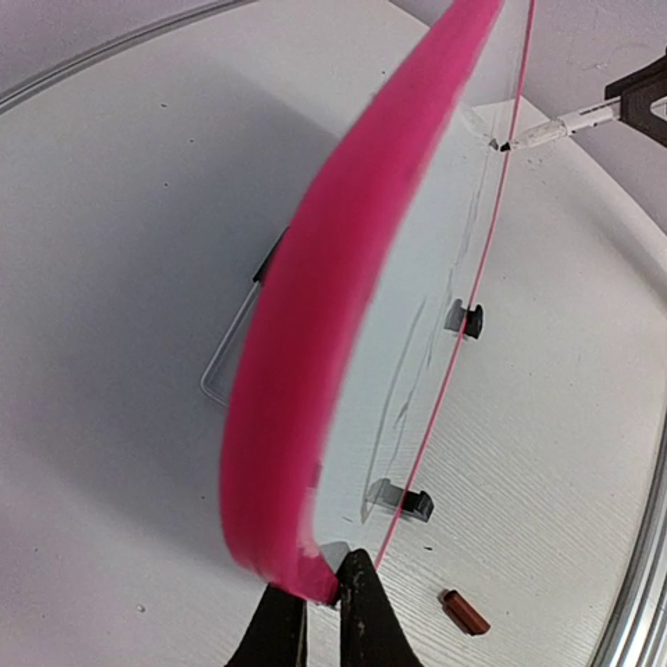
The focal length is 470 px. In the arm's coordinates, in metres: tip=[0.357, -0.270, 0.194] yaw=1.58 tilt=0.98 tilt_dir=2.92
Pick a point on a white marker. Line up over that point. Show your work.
White marker: at (607, 111)
Where the gripper would land: (228, 559)
Offset right in the image ≈ 0.126 m
Offset up in the image ≈ 0.174 m
Image right, in the arm's axes = (cos(yaw), sin(yaw)) = (cos(1.58), sin(1.58)) = (-0.009, 1.000)
Image up, in the arm's axes = (-sin(yaw), cos(yaw)) = (-1.000, -0.009)
Move = offset right × image right + offset up × image up = 0.126 × (-0.009, 1.000) + 0.174 × (-1.000, -0.009) = (-0.175, 0.124) m
Goal = tip + move = (0.357, -0.270) + (-0.175, 0.124) = (0.182, -0.146) m
Distance to move = √((-0.175)² + 0.124²) = 0.214 m
Lined up already (within 0.02 m)? 0.214 ≥ 0.02, so no
